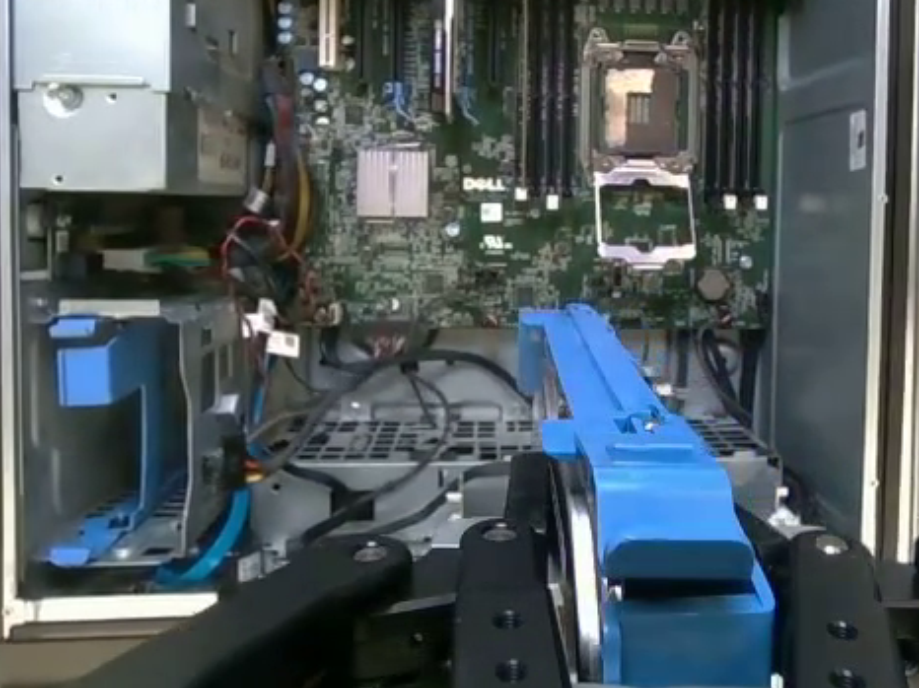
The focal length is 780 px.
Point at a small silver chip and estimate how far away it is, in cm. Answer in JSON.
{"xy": [391, 174], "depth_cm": 49.2}
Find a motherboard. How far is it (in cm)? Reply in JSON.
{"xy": [527, 62], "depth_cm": 50.0}
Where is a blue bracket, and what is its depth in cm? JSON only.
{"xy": [667, 529], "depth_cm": 10.5}
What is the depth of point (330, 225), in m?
0.496
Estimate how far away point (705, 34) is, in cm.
51.2
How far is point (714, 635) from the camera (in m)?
0.100
